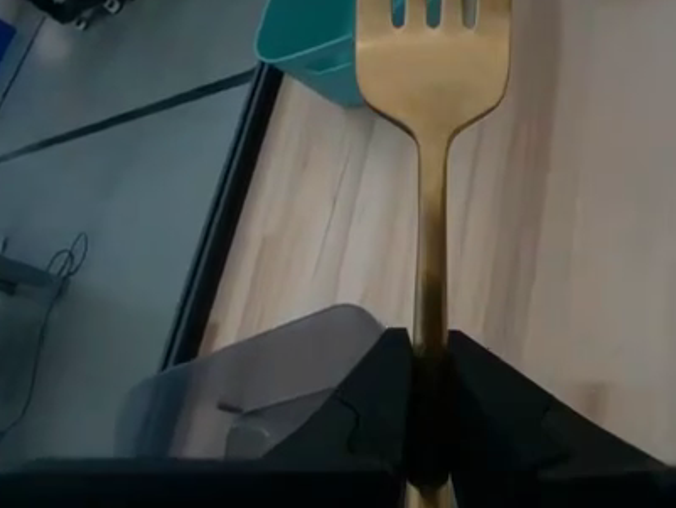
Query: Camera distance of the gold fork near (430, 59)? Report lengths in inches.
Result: 4
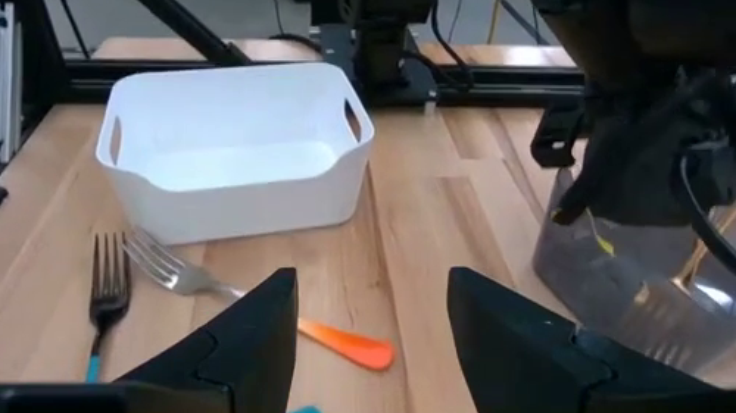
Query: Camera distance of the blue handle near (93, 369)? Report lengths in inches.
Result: 11
